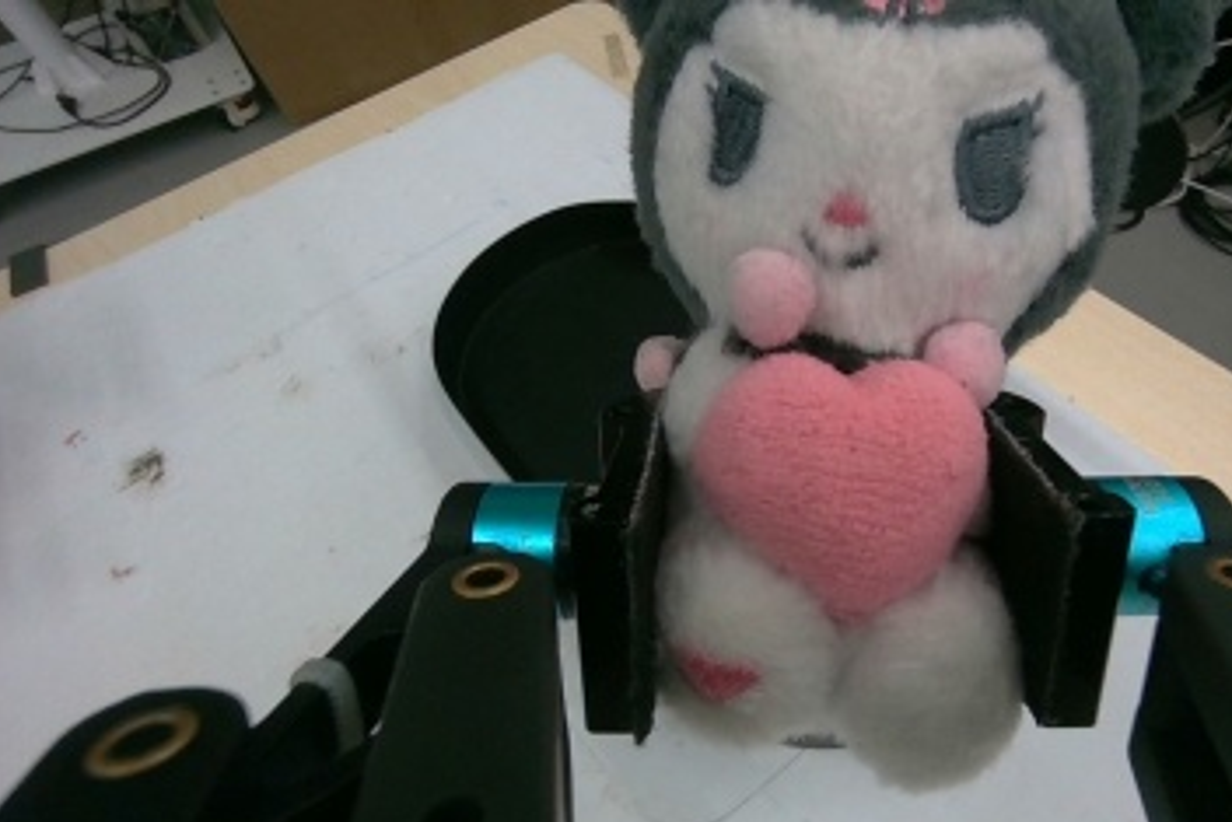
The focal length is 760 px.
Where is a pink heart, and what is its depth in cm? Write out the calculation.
Location: (841, 459)
Edges: (766, 554), (926, 368)
Span in pixels = √((926 - 766)² + (554 - 368)²) = 245 px
Actual span ≈ 2.0 cm
Depth = focal length · actual span / span in pixels = 760 · 2.0 / 245 = 6.2 cm
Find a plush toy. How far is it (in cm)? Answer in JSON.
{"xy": [880, 141], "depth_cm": 6.1}
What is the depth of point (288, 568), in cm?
32.3
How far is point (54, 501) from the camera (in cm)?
35.7
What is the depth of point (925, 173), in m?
0.061
